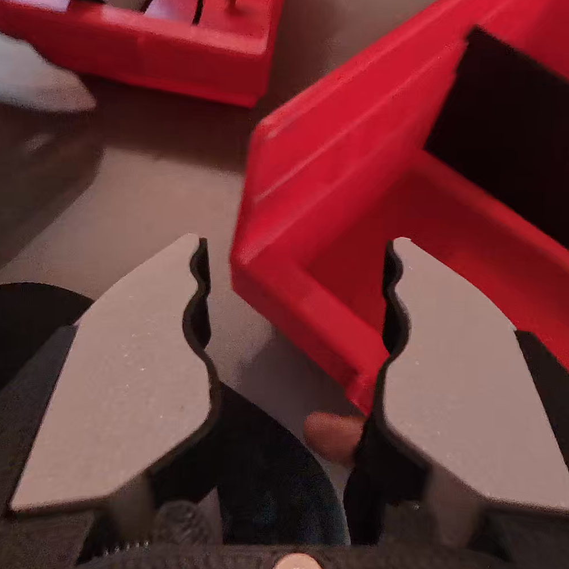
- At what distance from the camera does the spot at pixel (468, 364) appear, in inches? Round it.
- 3 inches
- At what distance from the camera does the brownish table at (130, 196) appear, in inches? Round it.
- 9 inches
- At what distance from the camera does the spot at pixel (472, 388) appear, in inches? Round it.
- 3 inches
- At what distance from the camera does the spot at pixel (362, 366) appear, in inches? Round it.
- 6 inches
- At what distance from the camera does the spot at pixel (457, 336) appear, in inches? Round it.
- 4 inches
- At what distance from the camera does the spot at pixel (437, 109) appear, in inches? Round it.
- 9 inches
